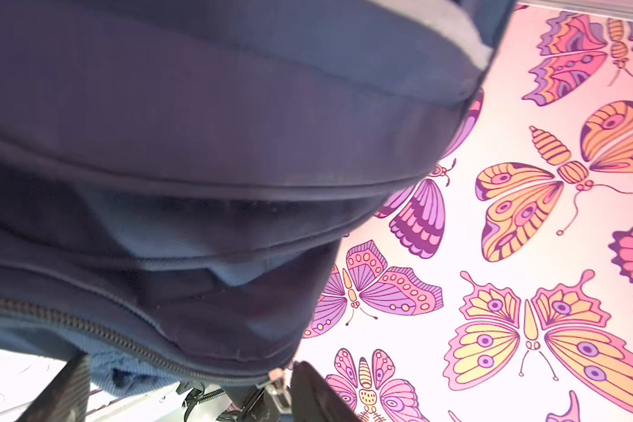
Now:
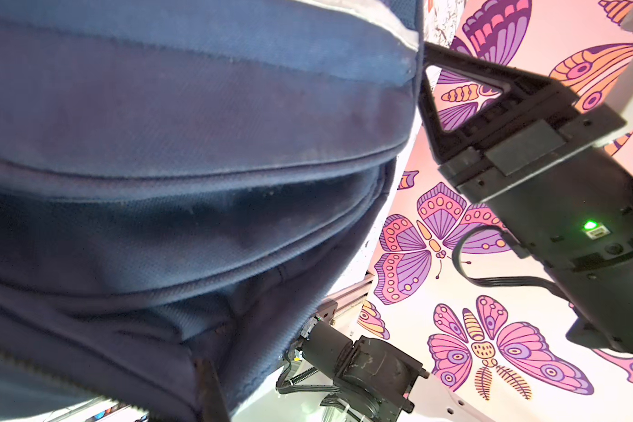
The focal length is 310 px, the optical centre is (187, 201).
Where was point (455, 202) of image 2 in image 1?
[378, 261]
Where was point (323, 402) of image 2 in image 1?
[219, 417]
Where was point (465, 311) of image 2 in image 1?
[362, 359]
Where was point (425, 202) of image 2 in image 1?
[354, 254]
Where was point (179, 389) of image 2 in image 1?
moved
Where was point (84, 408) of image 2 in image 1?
out of view
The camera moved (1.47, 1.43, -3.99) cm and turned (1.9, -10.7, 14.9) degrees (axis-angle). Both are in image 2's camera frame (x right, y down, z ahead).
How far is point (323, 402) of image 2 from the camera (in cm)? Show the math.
Match in image 1: (219, 417)
Lens distortion: small, but non-square pixels can throw off triangulation
Depth by eye ≈ 72.1 cm
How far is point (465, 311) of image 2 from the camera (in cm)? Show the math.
Match in image 1: (362, 359)
Lens distortion: small, but non-square pixels can throw off triangulation
Depth by eye ≈ 58.8 cm
